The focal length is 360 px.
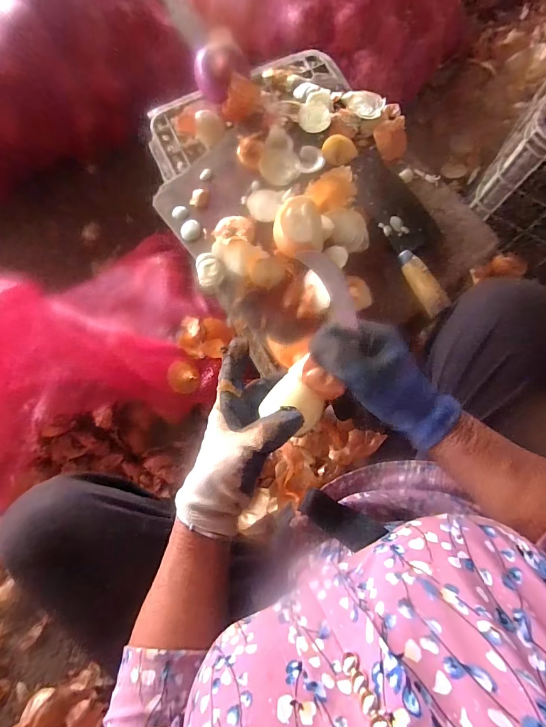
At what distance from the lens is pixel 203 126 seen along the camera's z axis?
55.7cm

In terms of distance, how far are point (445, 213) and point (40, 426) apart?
69.5 cm

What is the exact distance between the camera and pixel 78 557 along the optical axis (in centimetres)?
32.6

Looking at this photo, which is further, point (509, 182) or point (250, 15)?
point (250, 15)

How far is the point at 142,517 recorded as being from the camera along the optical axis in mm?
368

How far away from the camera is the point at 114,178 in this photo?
87.5 centimetres

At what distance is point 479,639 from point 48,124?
1.03 m

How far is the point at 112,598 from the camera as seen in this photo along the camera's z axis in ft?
1.10

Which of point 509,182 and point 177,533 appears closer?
point 177,533

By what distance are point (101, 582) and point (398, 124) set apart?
0.67 m

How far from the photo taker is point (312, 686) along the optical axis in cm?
19.3

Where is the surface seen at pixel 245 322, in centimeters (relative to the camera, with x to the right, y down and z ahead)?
(-3.8, -5.6, 50.0)

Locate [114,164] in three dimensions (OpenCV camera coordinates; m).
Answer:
(-0.374, -0.468, 0.857)

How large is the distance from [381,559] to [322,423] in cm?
36.6

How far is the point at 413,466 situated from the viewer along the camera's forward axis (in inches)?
16.07

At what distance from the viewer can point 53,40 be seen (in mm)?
678

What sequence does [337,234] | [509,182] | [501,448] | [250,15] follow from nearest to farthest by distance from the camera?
[501,448] < [337,234] < [509,182] < [250,15]

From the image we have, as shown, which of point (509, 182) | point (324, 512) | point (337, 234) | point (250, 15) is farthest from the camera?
point (250, 15)

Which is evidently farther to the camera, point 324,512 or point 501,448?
point 324,512

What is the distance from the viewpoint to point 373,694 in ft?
0.58

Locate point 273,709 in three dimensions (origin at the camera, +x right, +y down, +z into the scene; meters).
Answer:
(0.000, 0.184, 0.189)

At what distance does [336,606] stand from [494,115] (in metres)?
1.02

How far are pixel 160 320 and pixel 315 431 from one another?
33.2 cm
